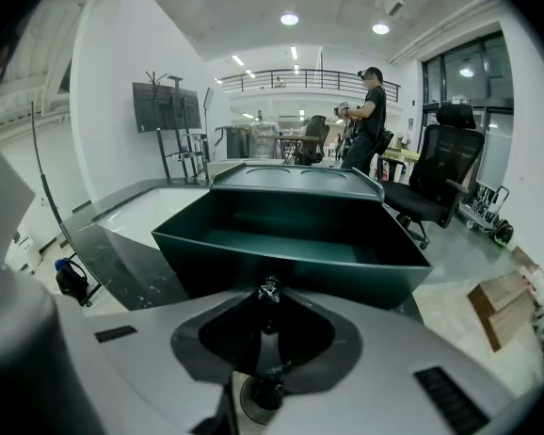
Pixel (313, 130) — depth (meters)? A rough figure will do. about 2.14 m
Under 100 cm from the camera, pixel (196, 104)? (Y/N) N
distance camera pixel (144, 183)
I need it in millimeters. about 568 mm
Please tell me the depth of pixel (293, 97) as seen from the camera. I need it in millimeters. about 4168 mm
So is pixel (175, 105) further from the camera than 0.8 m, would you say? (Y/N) Y
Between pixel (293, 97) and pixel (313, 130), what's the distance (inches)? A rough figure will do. about 136 in
